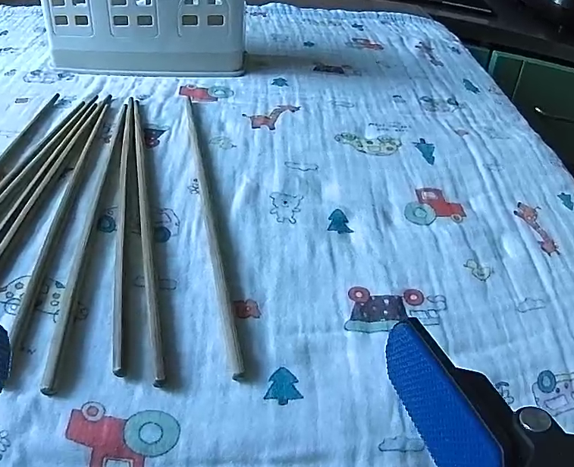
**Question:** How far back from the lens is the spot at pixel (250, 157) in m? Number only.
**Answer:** 0.308

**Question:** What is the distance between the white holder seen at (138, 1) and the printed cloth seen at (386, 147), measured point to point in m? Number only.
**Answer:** 0.237

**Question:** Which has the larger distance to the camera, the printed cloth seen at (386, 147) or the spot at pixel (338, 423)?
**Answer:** printed cloth seen at (386, 147)

